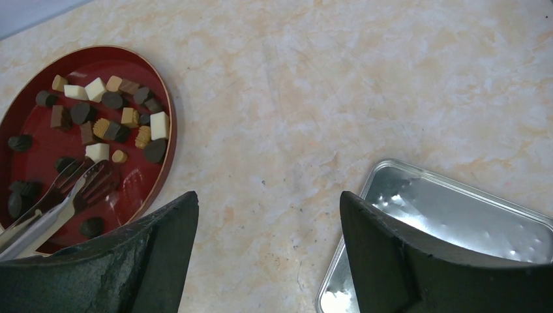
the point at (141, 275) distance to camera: 8 cm
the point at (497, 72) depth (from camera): 31 cm
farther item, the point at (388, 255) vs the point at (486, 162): the point at (486, 162)
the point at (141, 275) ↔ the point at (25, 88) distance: 51 cm
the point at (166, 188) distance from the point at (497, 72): 42 cm
